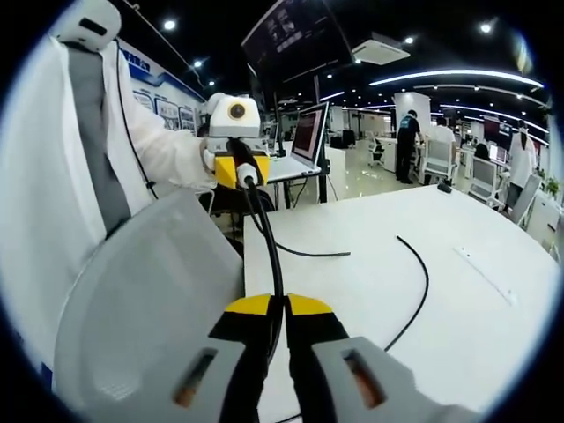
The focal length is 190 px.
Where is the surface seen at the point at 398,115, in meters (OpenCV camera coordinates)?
(3.777, -3.140, 4.536)

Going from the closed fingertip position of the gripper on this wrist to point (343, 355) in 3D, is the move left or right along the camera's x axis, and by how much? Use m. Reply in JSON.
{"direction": "right", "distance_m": 0.018}

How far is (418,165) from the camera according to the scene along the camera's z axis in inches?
111.04

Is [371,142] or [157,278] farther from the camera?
[371,142]

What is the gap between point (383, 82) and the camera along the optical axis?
3.67m

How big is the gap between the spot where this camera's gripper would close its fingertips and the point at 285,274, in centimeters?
29.0

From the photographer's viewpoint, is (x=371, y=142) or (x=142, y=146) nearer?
(x=142, y=146)

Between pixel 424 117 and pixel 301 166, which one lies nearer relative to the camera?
pixel 301 166

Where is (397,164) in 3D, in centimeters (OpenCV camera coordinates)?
(230.7, -96.7, 309.5)

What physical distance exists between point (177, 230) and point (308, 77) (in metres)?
0.67

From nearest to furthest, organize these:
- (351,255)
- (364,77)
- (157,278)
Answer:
(157,278), (351,255), (364,77)

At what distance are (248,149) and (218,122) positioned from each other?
68 mm

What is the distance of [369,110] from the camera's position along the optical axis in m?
4.79

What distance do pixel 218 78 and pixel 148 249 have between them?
463.7cm

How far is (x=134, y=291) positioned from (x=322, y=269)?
372 mm

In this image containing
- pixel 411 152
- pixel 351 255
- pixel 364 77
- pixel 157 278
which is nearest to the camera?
pixel 157 278

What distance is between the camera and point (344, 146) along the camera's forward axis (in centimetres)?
536.1

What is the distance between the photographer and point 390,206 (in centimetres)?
64.8

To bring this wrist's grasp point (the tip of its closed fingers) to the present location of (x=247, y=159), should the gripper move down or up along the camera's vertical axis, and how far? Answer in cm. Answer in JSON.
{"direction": "up", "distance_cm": 12.9}

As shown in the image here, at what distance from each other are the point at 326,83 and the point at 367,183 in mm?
3638

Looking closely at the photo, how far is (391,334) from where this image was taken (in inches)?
8.73

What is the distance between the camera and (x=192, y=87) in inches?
114.41

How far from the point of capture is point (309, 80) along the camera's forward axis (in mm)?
578

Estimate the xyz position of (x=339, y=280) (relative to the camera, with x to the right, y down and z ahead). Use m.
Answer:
(0.123, 0.144, 0.364)

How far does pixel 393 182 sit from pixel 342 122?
3072 millimetres

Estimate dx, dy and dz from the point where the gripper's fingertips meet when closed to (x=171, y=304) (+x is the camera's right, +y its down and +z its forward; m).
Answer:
(-0.169, 0.075, 0.092)

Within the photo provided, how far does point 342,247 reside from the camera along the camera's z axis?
1.537ft
